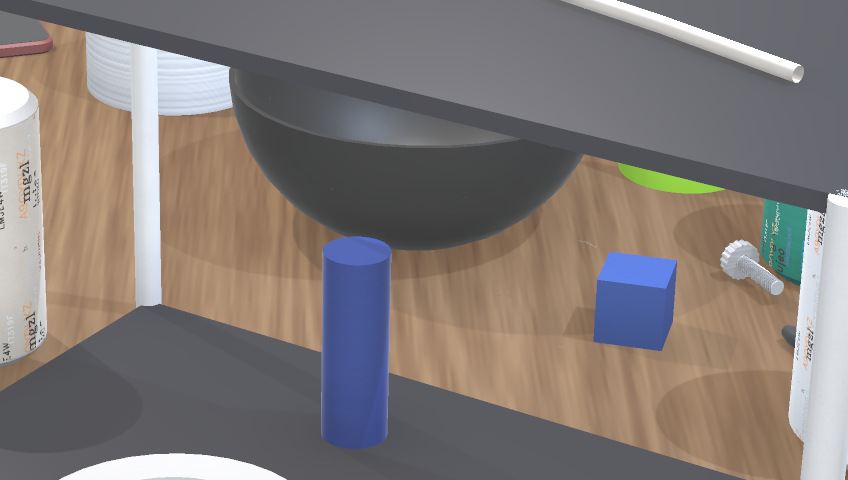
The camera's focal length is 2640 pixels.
> What is the depth separation between the cylinder at column 355, row 342 and the bolt at column 747, row 265, the farther of the two? Use a full sentence.
Behind the cylinder at column 355, row 342, at a greater camera distance, sits the bolt at column 747, row 265, by 0.19 metres.
> What is the depth separation between the point at column 454, row 110 and the point at column 454, row 358, the farther of the two? Use a full sentence.
Behind the point at column 454, row 110, at a greater camera distance, sits the point at column 454, row 358, by 0.47 metres.
> What is the depth separation between the point at column 381, row 71 and the point at column 441, row 415, the farther of the two? Use a full sentence.
Behind the point at column 381, row 71, at a greater camera distance, sits the point at column 441, row 415, by 0.38 metres.
> Estimate how far from the lens the block at column 635, row 301 is. Use a full sentence.
The block at column 635, row 301 sits 1.23 metres from the camera.
> camera to the point at column 493, row 247 distance pls
Use a full sentence.
Seen from the camera, the point at column 493, row 247 lies at a depth of 1.34 metres.
